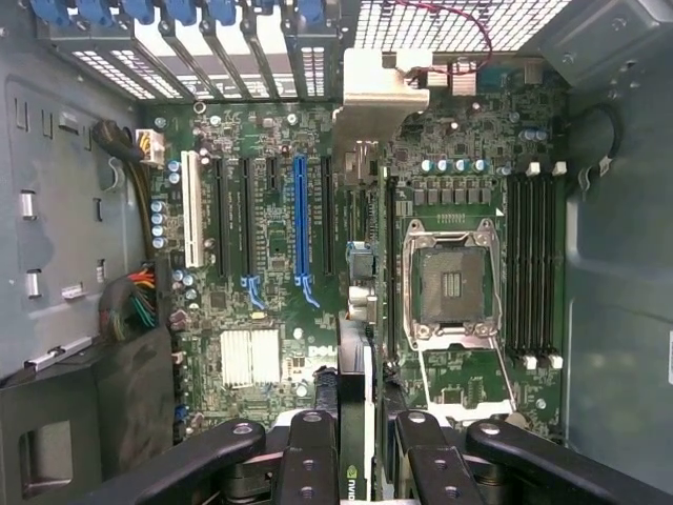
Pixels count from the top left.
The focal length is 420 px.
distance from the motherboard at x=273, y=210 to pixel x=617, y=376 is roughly 0.264 m
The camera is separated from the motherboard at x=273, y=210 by 0.319 m.
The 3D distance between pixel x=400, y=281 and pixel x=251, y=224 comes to 0.123 m.
